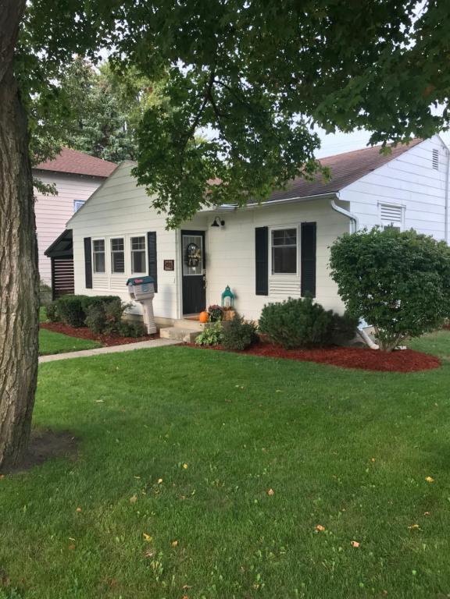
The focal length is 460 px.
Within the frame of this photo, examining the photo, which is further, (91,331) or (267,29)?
(91,331)

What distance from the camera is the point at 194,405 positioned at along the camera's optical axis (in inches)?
220

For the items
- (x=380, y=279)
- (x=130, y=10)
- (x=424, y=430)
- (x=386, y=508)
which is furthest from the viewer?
(x=380, y=279)

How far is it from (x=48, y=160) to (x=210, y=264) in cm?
1167

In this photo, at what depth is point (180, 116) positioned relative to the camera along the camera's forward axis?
24.5 feet

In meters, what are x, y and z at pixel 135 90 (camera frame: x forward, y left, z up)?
(7.62, 1.47, 3.44)

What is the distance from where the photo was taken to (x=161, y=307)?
474 inches

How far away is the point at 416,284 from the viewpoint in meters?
7.31

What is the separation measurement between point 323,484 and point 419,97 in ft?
10.1

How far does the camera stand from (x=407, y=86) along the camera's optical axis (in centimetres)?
359

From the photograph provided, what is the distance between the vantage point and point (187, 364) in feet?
25.8

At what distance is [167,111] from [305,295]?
441 centimetres

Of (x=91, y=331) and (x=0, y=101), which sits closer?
(x=0, y=101)

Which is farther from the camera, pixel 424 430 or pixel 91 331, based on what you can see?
pixel 91 331

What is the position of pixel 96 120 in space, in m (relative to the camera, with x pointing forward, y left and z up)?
(28.89, 8.02, 11.19)

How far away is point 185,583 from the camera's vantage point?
2.45m

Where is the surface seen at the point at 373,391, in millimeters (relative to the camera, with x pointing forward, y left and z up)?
(6027, -1928, -1195)

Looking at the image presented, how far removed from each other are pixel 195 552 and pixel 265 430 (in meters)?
2.05

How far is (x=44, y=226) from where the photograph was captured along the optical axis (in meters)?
20.4

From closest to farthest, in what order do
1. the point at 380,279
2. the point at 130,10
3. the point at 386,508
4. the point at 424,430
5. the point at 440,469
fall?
the point at 386,508, the point at 440,469, the point at 424,430, the point at 130,10, the point at 380,279

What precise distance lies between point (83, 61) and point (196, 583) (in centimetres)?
1077

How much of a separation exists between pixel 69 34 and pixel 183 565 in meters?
6.27

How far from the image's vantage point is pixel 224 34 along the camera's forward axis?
553cm
